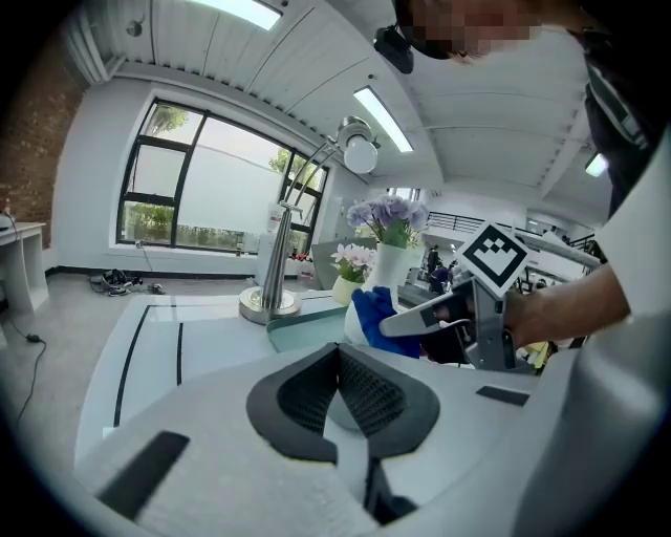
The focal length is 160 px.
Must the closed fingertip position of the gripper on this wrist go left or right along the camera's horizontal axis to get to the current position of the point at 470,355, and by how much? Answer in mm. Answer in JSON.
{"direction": "right", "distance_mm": 129}

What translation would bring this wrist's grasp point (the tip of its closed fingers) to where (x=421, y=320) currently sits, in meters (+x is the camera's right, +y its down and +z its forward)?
(0.086, 0.005, 0.045)

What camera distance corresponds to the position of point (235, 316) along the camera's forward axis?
0.29 meters

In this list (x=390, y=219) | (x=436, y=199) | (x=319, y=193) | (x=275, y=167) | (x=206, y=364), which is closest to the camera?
(x=206, y=364)

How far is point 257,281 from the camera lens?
2.46m

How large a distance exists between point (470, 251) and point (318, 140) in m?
3.46

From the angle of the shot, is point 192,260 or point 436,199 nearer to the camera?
point 192,260

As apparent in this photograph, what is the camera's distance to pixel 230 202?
2294mm

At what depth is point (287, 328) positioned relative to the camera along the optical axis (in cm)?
30.3

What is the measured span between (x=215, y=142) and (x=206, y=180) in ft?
2.19

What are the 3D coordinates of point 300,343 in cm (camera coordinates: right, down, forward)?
(-6.4, 14.1, 27.0)

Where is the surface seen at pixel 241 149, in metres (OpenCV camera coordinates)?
(-1.615, -2.024, 2.120)

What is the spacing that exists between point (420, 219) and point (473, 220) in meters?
9.38

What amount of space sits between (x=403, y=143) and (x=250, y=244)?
9.847ft

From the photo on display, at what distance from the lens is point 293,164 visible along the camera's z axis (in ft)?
9.20

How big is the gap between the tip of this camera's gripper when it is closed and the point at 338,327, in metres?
0.26

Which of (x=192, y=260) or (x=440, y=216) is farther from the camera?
(x=440, y=216)

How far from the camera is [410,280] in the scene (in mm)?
4105

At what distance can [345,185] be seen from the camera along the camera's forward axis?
136.21 inches

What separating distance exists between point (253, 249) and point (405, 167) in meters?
3.59

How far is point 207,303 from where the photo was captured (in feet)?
0.98

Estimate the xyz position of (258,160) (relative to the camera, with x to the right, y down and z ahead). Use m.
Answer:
(-1.391, -1.912, 2.382)

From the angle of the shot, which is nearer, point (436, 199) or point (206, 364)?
point (206, 364)

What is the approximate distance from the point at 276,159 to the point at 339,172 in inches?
54.26

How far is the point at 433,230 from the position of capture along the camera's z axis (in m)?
7.81

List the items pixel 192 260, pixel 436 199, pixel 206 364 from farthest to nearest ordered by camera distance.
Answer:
pixel 436 199
pixel 192 260
pixel 206 364

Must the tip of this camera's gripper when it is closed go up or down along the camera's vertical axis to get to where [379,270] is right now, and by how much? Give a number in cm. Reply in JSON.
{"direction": "up", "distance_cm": 4.7}
